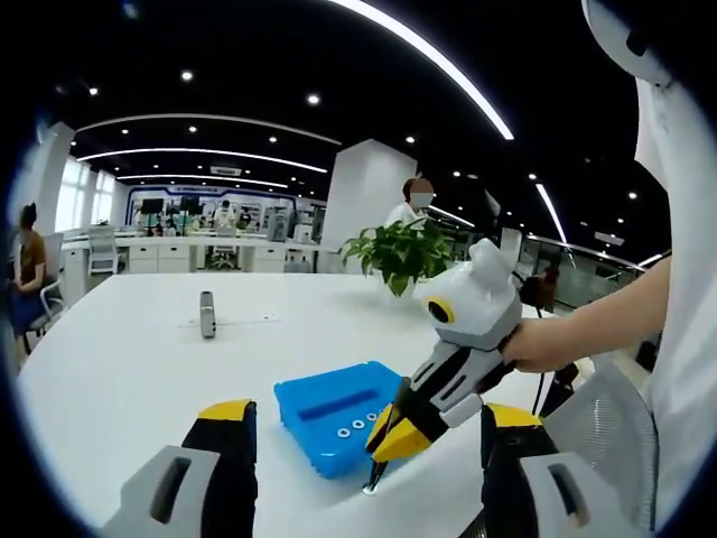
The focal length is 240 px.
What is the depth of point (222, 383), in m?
0.282
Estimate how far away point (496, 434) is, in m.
0.074
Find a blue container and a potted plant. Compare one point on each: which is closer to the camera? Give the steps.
Blue container: pixel (322, 404), depth ≈ 28.6 cm
Potted plant: pixel (404, 252), depth ≈ 70.6 cm
Compare the depths: 28.6 < 70.6
Answer: blue container
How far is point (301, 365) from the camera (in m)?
0.389
